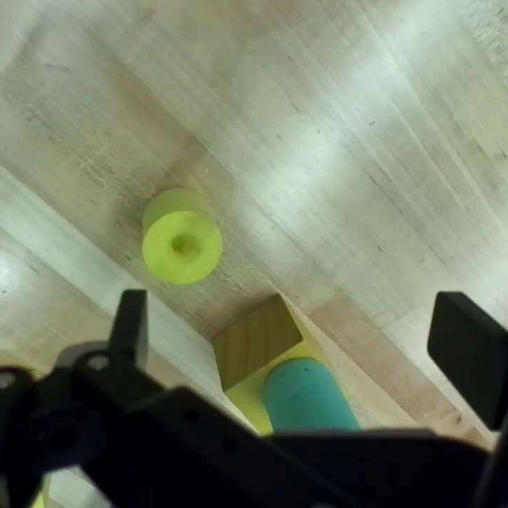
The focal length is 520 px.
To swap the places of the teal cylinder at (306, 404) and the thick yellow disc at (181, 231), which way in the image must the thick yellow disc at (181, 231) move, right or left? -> Right.
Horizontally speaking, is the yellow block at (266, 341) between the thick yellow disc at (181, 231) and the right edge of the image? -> Yes.
